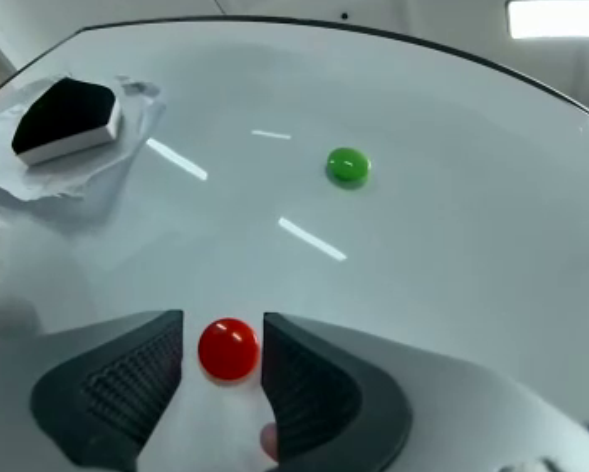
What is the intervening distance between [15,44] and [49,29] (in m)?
0.448

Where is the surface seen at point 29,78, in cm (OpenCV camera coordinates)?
(-50.2, -29.5, 25.2)

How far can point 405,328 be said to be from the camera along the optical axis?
14.0 cm

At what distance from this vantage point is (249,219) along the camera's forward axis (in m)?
0.160

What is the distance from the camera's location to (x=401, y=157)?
7.66 inches

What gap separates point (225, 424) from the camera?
4.34 inches

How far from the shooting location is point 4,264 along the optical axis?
11.9cm

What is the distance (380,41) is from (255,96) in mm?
228

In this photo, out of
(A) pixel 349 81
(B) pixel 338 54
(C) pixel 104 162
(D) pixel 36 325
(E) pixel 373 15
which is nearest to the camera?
(D) pixel 36 325

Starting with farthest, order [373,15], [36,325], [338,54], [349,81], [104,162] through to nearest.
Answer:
[373,15] → [338,54] → [349,81] → [104,162] → [36,325]

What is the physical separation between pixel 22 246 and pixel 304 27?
446 mm

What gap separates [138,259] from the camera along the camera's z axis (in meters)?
0.140

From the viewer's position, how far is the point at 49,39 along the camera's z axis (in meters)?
1.146

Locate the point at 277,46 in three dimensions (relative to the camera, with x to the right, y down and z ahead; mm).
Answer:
(-9, -244, 275)

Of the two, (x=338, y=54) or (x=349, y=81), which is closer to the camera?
(x=349, y=81)

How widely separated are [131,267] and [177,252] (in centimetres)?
3.1

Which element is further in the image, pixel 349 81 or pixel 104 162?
pixel 349 81

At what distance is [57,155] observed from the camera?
161 millimetres

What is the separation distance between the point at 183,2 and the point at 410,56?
1984mm

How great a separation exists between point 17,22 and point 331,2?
9.567ft

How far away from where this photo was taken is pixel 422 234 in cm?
16.6

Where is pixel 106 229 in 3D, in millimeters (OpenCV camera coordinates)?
(-129, 0, 145)

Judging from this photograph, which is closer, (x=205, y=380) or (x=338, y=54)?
(x=205, y=380)
